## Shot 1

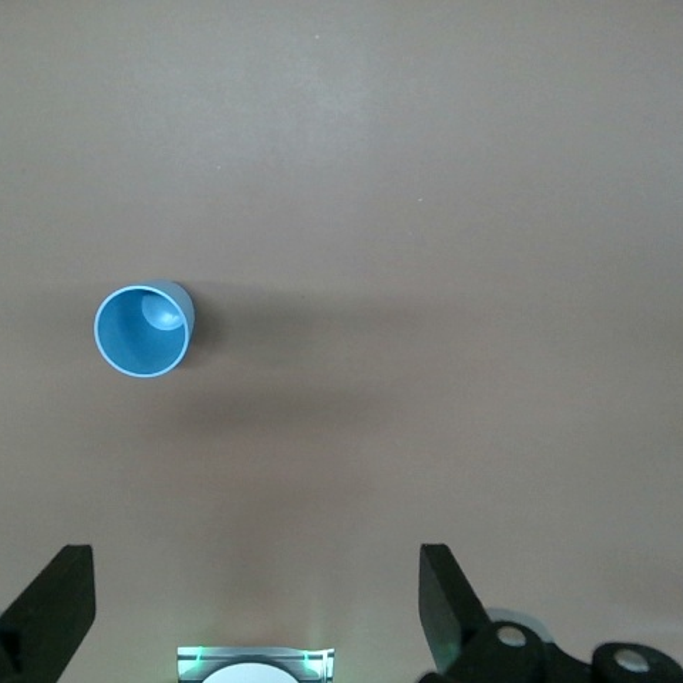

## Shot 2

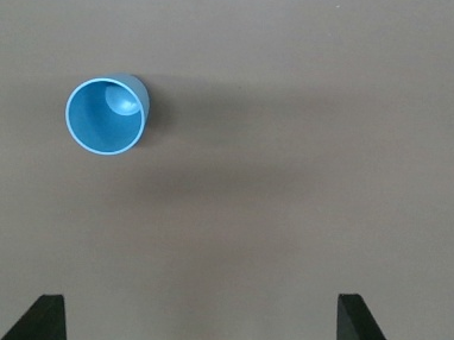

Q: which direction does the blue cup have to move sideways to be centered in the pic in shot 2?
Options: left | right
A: right
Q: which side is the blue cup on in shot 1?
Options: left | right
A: left
